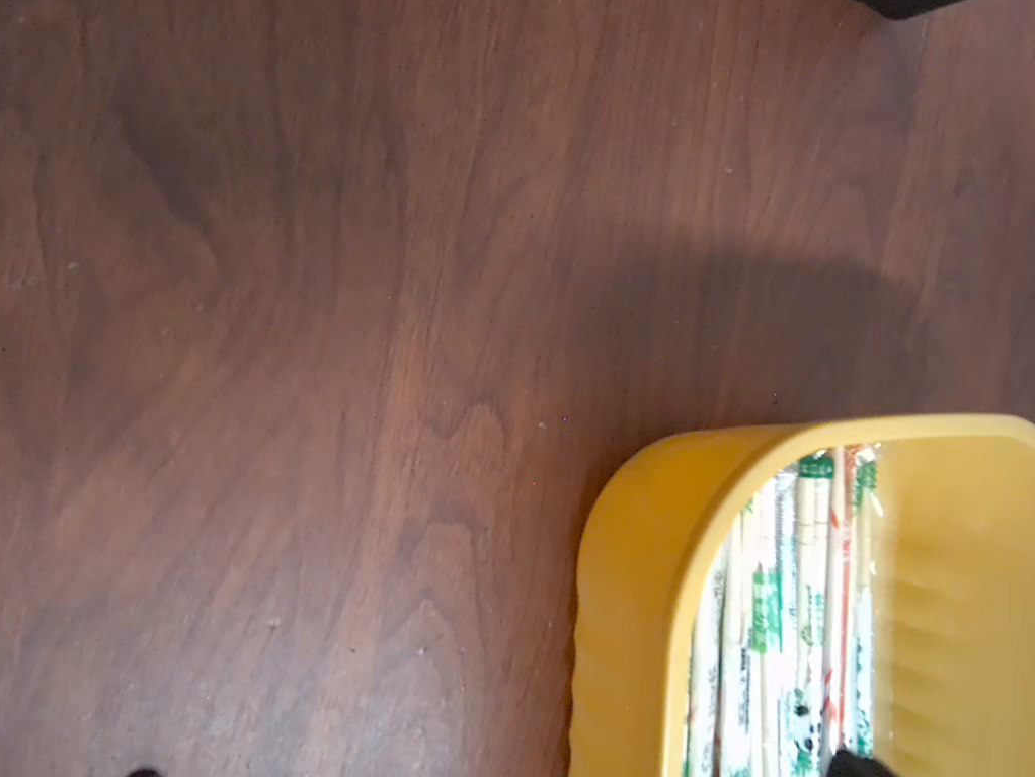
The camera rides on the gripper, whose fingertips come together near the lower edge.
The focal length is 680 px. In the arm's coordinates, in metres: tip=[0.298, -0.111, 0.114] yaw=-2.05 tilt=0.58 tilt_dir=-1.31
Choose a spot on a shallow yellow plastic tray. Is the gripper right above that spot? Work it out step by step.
Shallow yellow plastic tray: pixel (973, 597)
Going straight down, the gripper lands at: (352, 554)
Gap right in the picture ≈ 0.212 m
Gap up in the picture ≈ -0.033 m
Picture right, in the arm's axes = (cos(yaw), sin(yaw)) = (cos(-2.05), sin(-2.05)) = (-0.461, -0.887)
Picture up, in the arm's axes = (-sin(yaw), cos(yaw)) = (0.887, -0.461)
Move = gap right · picture right + gap up · picture up = 0.212 · (-0.461, -0.887) + (-0.033) · (0.887, -0.461) = (-0.127, -0.173) m
Target = tip + move = (0.298, -0.111) + (-0.127, -0.173) = (0.171, -0.284) m
Length of the move = √((-0.127)² + (-0.173)²) = 0.215 m
Lined up (within 0.02 m)? 0.215 ≥ 0.02, so no
